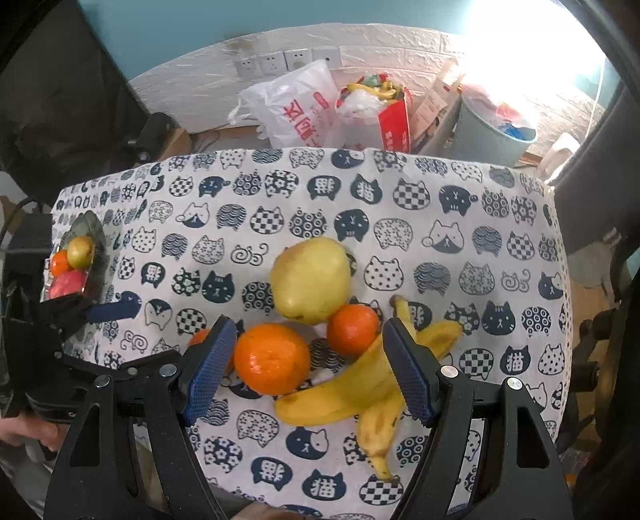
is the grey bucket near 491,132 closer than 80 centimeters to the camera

Yes

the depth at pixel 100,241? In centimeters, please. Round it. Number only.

27

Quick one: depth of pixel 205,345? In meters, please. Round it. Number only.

0.09

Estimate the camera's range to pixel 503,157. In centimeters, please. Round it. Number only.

45

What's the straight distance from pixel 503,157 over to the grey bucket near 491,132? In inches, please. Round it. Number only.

3

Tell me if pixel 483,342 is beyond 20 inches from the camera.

No

